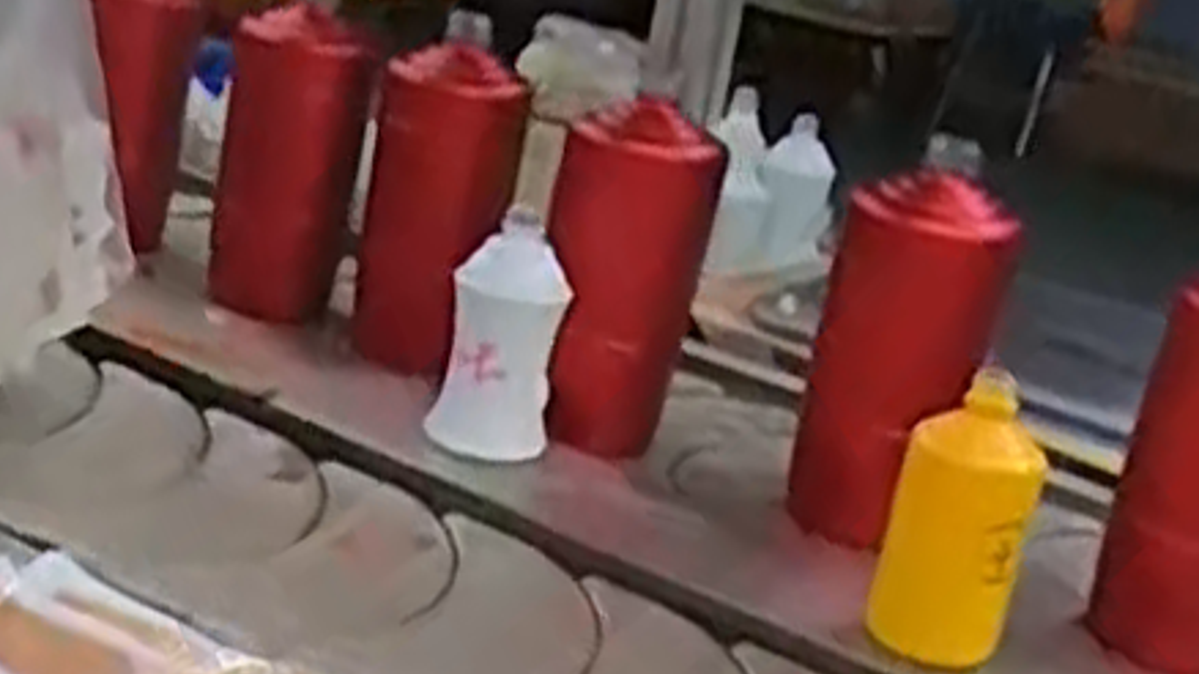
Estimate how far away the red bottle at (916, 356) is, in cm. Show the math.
Edge pixels: (947, 167), (853, 547)
Physical size ≈ 19.1 cm
Apparent size = √((947 - 853)² + (547 - 167)²) = 391 px
Focal length ≈ 1830 px
Distance = focal length × physical size / apparent size = 1830 × 19.1 / 391 = 89.4 cm
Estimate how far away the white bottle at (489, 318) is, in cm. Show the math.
Edge pixels: (529, 208), (476, 461)
Physical size ≈ 12.7 cm
Apparent size = √((529 - 476)² + (461 - 208)²) = 258 px
Distance = focal length × physical size / apparent size = 1830 × 12.7 / 258 = 90.1 cm
